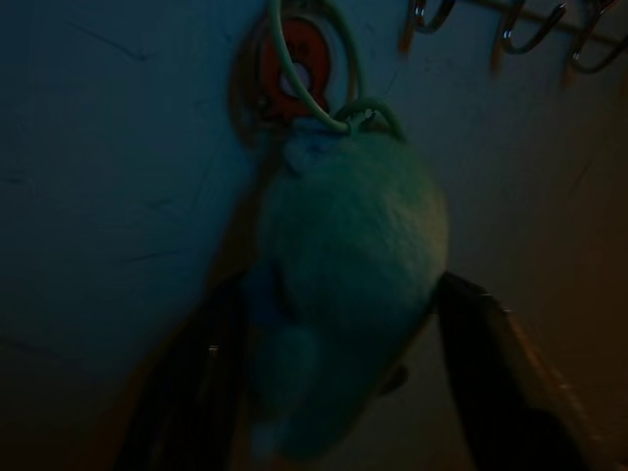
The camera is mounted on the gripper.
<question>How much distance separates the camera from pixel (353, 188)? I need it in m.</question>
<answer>I'd say 0.091 metres.</answer>
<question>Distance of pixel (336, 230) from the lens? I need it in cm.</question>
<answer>8.8 centimetres.</answer>
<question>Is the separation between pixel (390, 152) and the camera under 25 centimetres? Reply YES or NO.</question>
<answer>YES</answer>
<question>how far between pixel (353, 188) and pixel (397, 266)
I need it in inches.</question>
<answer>It's about 0.8 inches.</answer>
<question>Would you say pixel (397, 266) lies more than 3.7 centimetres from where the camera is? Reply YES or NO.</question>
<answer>YES</answer>
